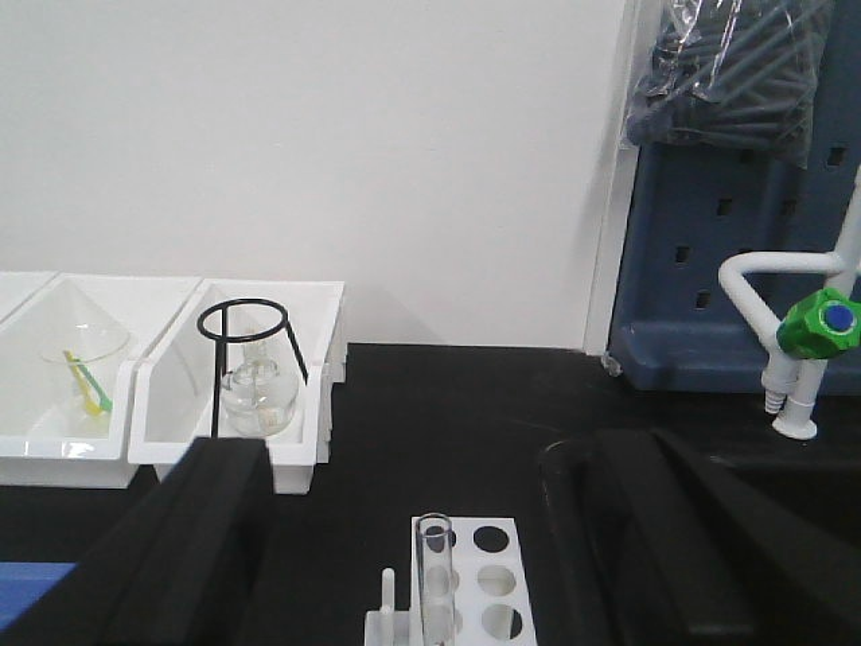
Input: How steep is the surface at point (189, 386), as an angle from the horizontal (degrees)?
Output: Around 87 degrees.
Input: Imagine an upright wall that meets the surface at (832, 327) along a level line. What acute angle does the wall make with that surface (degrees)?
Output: Around 36 degrees.
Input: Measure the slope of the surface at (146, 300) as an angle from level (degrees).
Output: Around 81 degrees.
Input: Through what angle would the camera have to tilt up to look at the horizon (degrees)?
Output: Around 29 degrees.
